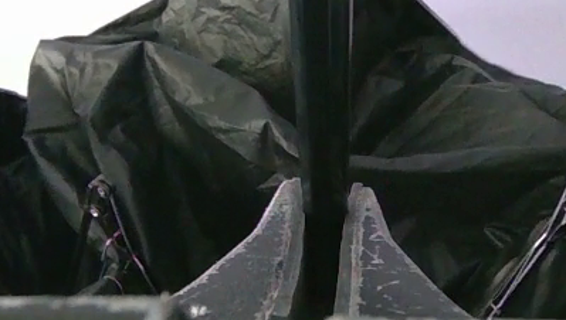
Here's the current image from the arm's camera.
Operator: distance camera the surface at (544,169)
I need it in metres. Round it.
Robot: 0.24 metres
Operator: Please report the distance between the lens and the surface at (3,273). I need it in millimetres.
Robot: 224 millimetres
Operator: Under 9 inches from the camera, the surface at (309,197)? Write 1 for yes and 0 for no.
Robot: 1
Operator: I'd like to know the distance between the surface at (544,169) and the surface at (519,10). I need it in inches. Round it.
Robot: 15 inches
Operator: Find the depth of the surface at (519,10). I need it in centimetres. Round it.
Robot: 58 centimetres
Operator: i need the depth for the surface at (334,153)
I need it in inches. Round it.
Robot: 4 inches
